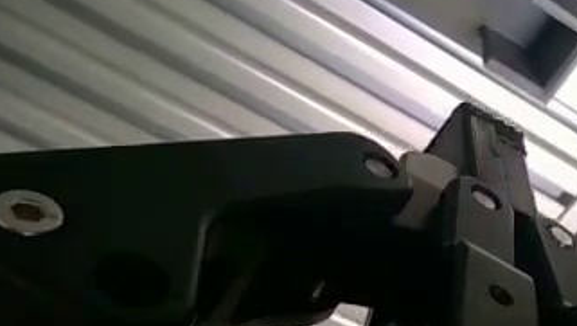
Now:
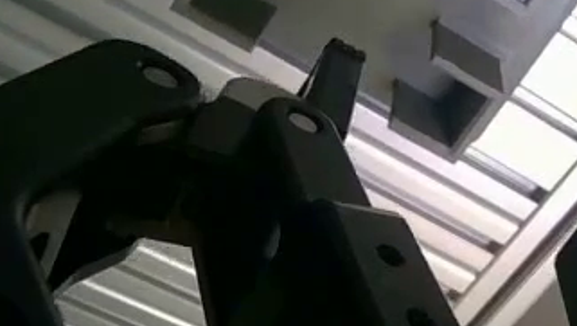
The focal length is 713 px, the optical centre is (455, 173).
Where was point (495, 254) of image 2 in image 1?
[566, 206]
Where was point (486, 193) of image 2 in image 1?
[562, 144]
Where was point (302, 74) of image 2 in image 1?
[390, 21]
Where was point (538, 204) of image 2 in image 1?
out of view
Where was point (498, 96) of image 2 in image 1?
out of view
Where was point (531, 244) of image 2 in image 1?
out of view
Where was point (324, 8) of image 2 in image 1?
out of view
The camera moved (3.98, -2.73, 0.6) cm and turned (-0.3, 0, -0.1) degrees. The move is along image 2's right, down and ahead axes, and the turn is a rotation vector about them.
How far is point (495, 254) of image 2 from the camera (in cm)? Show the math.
In image 1: (566, 206)
Lens distortion: small
Corrected for the turn = (566, 206) rotated by (0.3, 0, 0.1) degrees = (566, 202)
Parallax in x = 566 - 495 = 71 px
Pixels from centre = 566 - 455 = 111 px
Depth = (focal length · move right - pixels from centre · move ahead) / parallax = (713 · 3.98 - 111 · 0.6) / 71 = (2837.74 - 66.6) / 71 = 2771.14 / 71 = 39.0 cm
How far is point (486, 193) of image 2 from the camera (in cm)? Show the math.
In image 1: (562, 144)
Lens distortion: small
Corrected for the turn = (562, 144) rotated by (0.3, 0, 0.1) degrees = (562, 140)
Parallax in x = 562 - 486 = 76 px
Pixels from centre = 562 - 455 = 107 px
Depth = (focal length · move right - pixels from centre · move ahead) / parallax = (713 · 3.98 - 107 · 0.6) / 76 = (2837.74 - 64.2) / 76 = 2773.54 / 76 = 36.5 cm
